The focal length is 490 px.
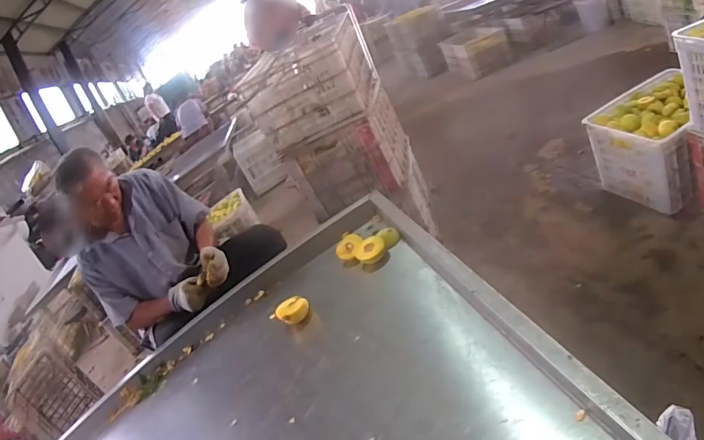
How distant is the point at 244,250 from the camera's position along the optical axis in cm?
140.5

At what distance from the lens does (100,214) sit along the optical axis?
125.3cm

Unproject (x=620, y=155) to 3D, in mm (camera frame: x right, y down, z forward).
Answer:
(746, -207, 1225)

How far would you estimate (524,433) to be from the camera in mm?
541

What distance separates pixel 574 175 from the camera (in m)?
1.507

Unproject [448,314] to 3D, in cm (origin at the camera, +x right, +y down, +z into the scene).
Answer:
(16.7, 16.4, 82.0)

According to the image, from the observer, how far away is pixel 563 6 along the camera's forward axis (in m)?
2.487

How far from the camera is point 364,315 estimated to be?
0.926 m

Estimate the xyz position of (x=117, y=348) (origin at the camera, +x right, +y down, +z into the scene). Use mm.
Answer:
(-1226, 568, 2193)

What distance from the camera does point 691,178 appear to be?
43.64 inches

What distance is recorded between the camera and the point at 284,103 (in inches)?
57.09

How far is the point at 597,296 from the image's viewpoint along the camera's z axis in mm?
1098
